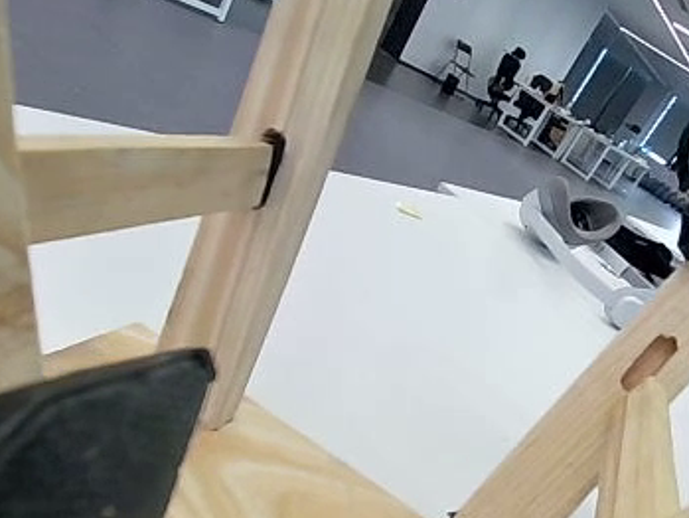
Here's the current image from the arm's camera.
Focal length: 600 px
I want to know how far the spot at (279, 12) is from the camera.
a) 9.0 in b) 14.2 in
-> a
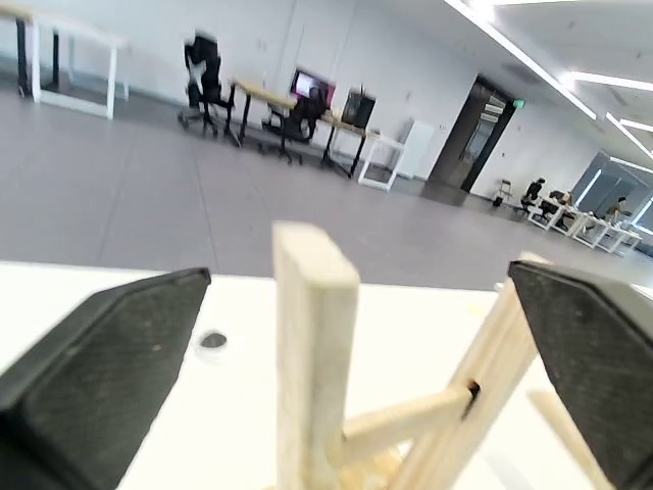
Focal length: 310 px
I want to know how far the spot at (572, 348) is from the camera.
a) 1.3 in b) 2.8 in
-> b
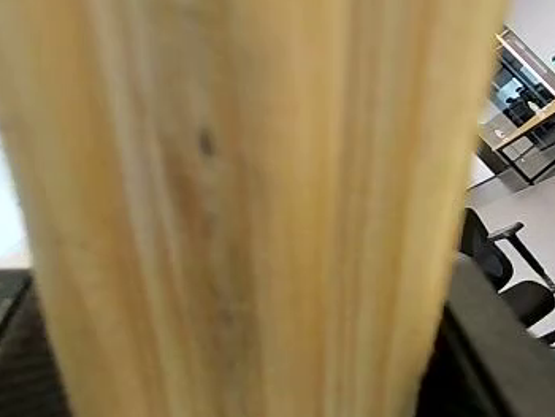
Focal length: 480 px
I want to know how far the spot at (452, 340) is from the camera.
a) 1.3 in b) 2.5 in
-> b
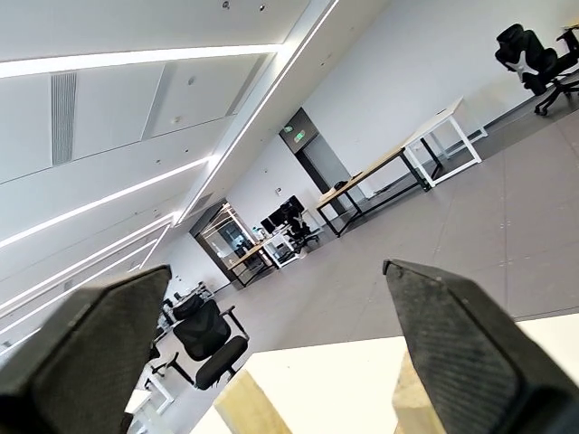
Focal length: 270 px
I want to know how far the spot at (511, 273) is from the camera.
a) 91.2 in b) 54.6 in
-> b
